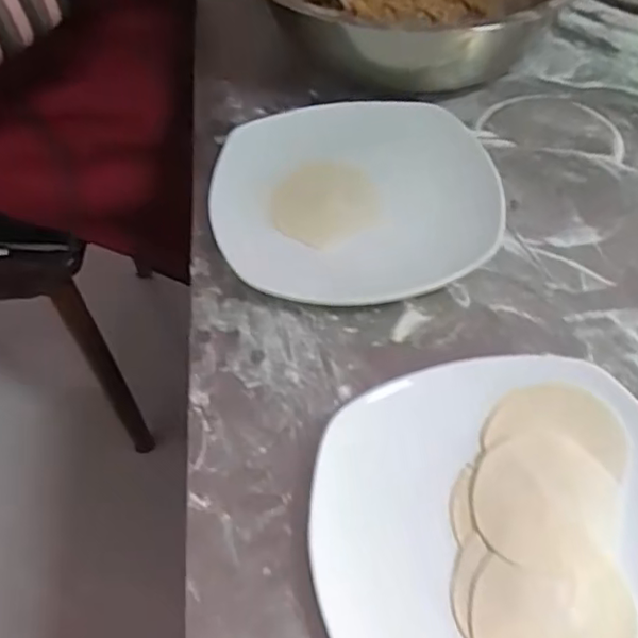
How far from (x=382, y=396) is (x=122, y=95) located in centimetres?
45.3

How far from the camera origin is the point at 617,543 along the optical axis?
286 millimetres

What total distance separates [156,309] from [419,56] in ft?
2.508

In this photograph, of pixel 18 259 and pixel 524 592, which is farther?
pixel 18 259

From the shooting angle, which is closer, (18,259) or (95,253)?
(18,259)

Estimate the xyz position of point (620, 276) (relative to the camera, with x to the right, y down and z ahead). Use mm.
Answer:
(187, -26, 399)

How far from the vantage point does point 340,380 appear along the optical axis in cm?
37.1

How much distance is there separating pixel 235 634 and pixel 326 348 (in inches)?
6.19

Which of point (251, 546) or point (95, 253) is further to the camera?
point (95, 253)

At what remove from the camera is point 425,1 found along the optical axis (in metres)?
0.556

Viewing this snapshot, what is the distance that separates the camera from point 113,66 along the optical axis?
642 millimetres

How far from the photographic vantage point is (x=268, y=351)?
15.11 inches

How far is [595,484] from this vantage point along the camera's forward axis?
11.97 inches

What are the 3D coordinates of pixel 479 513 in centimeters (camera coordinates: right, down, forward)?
(7.5, 9.1, 30.1)

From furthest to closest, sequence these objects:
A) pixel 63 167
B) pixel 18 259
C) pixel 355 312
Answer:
pixel 18 259 → pixel 63 167 → pixel 355 312

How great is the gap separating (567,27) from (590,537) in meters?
0.475

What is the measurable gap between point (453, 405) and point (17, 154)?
0.445m

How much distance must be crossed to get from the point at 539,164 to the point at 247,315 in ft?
0.777

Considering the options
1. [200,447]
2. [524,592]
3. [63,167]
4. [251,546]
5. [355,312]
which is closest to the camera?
[524,592]

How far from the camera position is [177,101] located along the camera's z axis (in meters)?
0.672

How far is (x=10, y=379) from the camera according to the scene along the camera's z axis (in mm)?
1161

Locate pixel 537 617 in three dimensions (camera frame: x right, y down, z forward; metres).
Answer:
(0.093, 0.127, 0.270)

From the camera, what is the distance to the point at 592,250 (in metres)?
0.415
